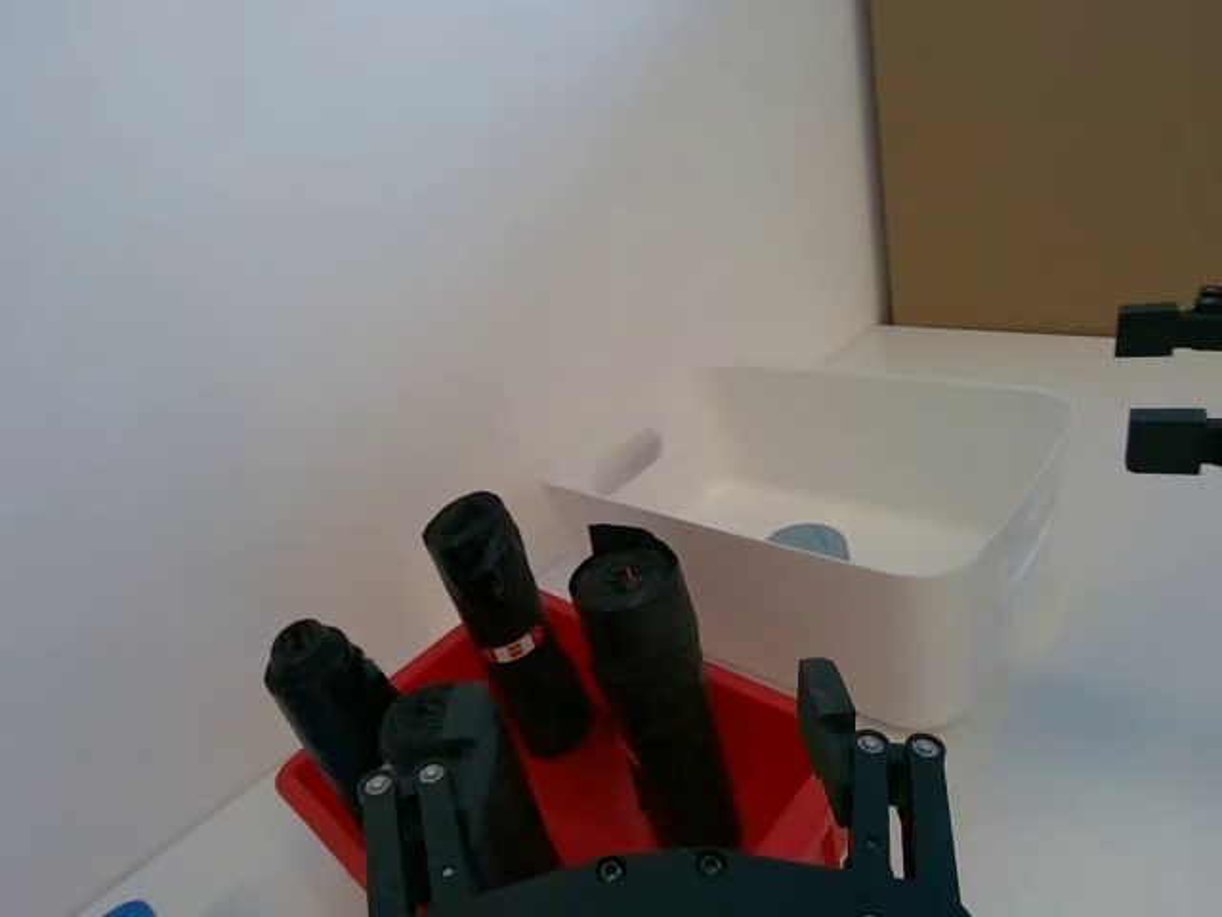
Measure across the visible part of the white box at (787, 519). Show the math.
Physical size ~ 30.7 cm
Edge pixels: (551, 470), (1034, 572)
Apparent size = sqrt((1034 - 551)**2 + (572 - 470)**2) = 494 px
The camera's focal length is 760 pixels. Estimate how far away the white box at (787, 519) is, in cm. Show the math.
Distance from the camera = focal length * physical size / apparent size = 760 * 30.7 / 494 = 47.2 cm
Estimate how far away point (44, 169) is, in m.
0.358
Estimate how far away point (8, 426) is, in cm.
36.3
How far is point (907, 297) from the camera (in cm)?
87.0
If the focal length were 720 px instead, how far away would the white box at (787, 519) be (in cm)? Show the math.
Distance from the camera = focal length * physical size / apparent size = 720 * 30.7 / 494 = 44.7 cm
